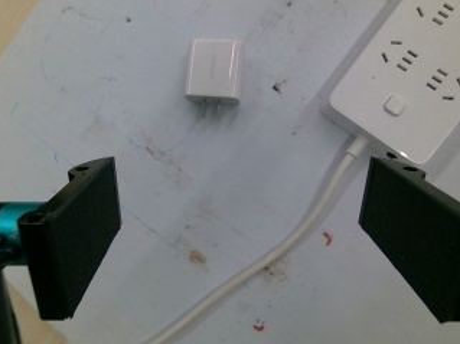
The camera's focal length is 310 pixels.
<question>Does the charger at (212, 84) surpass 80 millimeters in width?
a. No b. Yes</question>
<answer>a</answer>
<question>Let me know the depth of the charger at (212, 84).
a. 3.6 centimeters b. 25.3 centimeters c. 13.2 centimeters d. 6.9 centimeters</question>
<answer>b</answer>
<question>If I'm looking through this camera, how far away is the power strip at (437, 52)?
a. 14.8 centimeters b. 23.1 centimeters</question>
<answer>b</answer>
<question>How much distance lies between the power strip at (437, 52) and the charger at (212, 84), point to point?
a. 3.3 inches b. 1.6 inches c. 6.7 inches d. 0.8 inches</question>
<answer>c</answer>
